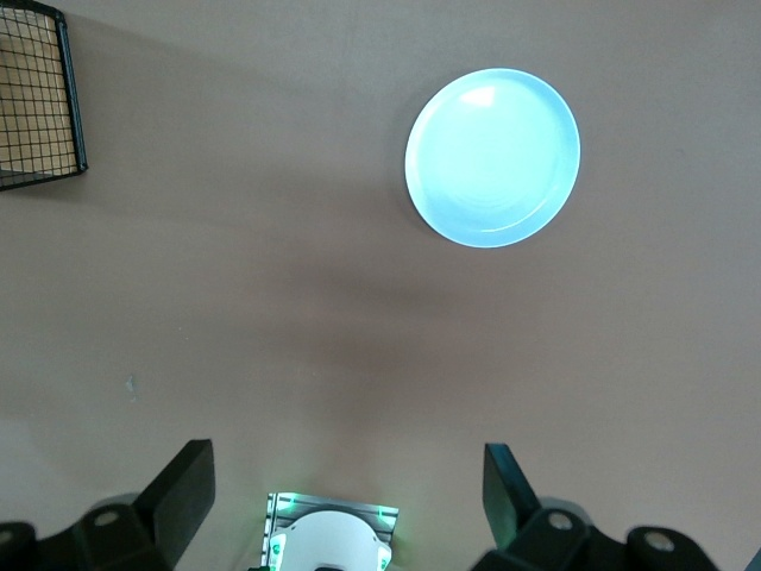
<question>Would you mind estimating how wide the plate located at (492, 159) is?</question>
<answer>18.5 cm</answer>
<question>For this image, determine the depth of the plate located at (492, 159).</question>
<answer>50.3 cm</answer>
